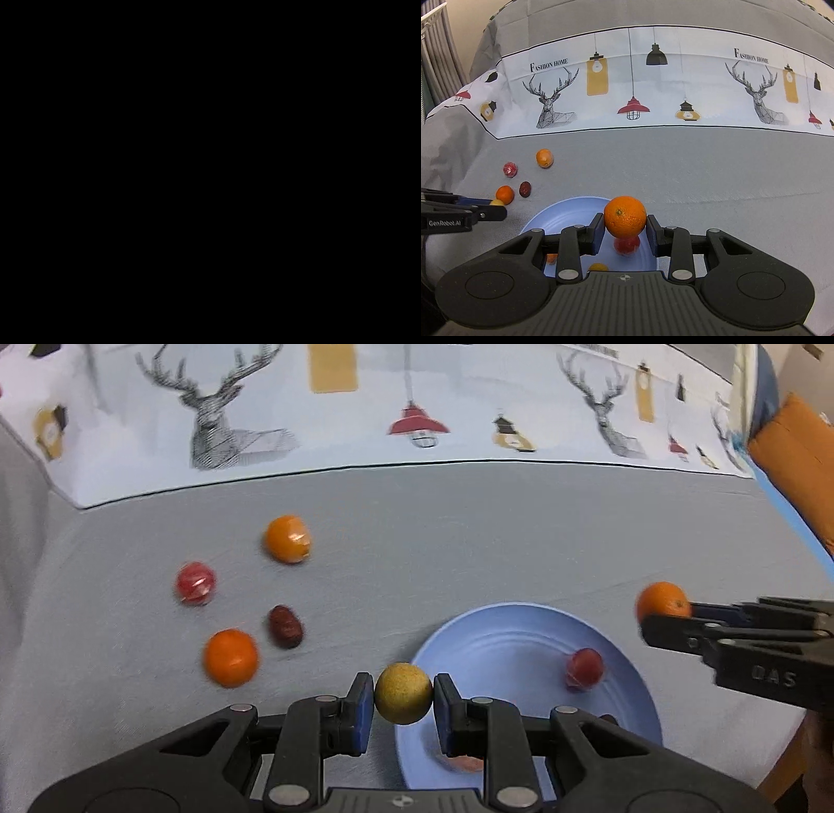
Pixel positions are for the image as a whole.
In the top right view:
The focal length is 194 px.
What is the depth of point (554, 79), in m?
0.504
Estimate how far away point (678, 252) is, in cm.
7.4
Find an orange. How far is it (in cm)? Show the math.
Location: (624, 215)
Opposite edges: (623, 195), (626, 238)
Span in pixels = sqrt((626 - 623)^2 + (238 - 195)^2) = 43 px
Actual span: about 3.3 cm
Depth = focal length * actual span / span in pixels = 194 * 3.3 / 43 = 14.9 cm
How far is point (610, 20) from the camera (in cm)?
41.5
